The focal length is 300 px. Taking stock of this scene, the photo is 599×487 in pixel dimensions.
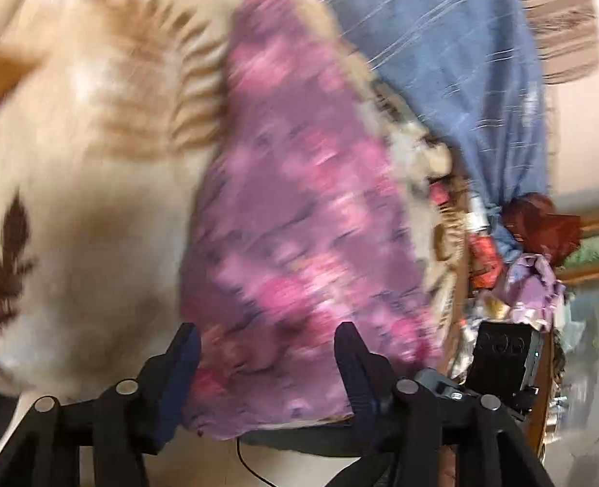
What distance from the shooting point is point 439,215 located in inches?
22.77

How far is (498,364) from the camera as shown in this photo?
0.218 meters

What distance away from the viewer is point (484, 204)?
31.59 inches

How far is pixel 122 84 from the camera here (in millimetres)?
140

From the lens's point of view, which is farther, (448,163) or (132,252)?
(448,163)

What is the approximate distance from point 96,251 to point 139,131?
7.4 centimetres

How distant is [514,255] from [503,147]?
319mm

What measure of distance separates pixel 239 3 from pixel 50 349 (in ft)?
1.094

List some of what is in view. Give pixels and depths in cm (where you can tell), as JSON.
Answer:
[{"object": "cream leaf-patterned blanket", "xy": [79, 206], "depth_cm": 12.6}, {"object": "purple-pink floral garment", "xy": [297, 235]}]

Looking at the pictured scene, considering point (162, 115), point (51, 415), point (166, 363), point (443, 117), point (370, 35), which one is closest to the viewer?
point (51, 415)

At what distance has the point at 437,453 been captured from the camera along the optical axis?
53 mm

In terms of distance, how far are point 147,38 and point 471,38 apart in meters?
0.568

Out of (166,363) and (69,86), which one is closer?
(166,363)

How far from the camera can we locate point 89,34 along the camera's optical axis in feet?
0.401

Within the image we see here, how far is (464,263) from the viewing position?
0.634 m

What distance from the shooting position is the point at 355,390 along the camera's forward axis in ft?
0.297

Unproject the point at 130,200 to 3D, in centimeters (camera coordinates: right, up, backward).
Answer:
(-9.3, 2.5, -14.5)

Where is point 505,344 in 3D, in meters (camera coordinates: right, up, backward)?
(0.198, -0.092, -0.221)
